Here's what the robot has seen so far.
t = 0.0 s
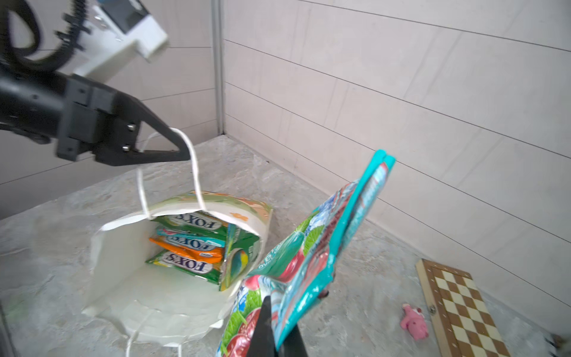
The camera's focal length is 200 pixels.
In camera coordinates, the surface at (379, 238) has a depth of 596 millimetres.
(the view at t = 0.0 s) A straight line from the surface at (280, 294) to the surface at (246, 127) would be 819 millimetres long.
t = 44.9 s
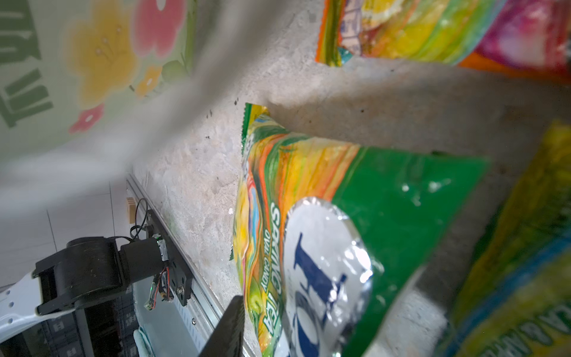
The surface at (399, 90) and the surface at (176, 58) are 156 millimetres apart.
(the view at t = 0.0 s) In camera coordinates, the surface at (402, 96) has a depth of 471 millimetres.
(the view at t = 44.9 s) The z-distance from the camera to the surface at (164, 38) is 133 millimetres.
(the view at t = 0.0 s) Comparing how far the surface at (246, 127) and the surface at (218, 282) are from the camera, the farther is the surface at (246, 127).
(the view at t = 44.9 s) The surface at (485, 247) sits 75 millimetres from the camera.
